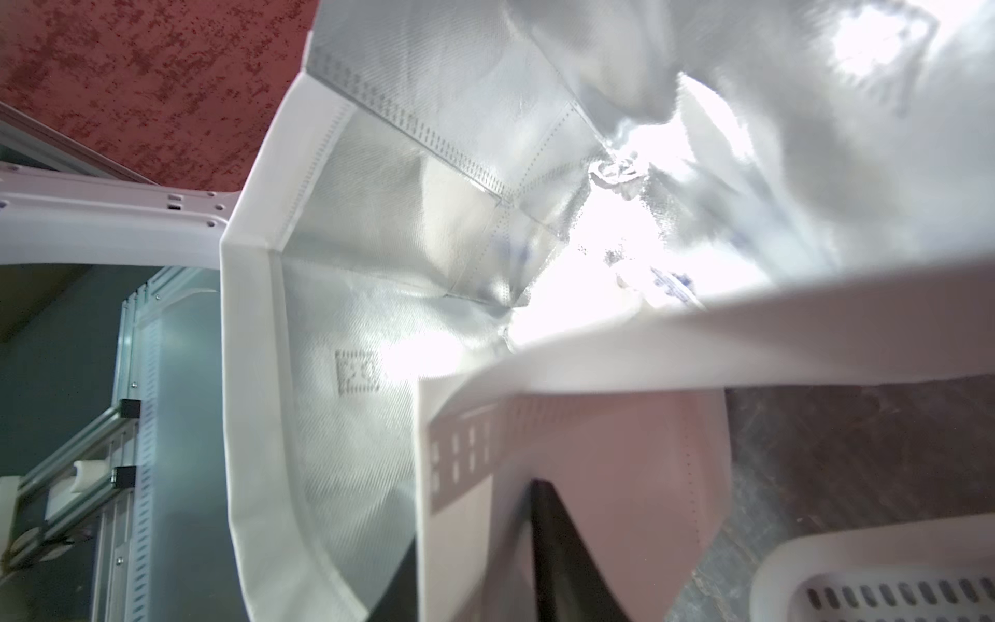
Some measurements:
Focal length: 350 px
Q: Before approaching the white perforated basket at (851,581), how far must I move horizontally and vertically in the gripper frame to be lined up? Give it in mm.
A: 228 millimetres to the right; 158 millimetres down.
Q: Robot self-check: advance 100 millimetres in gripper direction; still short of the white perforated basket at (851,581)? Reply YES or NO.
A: NO.
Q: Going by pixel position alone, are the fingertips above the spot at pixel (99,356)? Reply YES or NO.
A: NO.
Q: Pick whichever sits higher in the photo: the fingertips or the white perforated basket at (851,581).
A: The fingertips.
